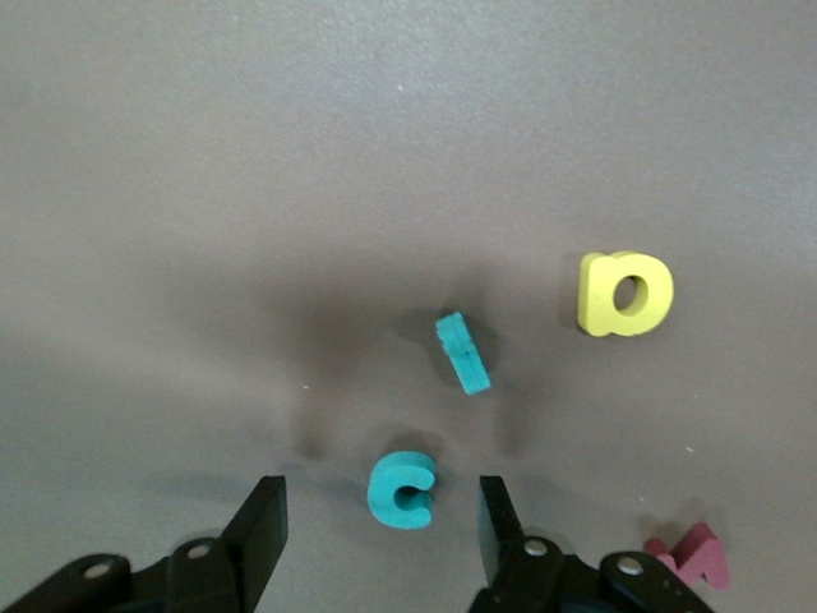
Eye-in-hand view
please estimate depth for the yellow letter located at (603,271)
13.9 centimeters.
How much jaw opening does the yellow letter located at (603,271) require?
2.6 centimeters.
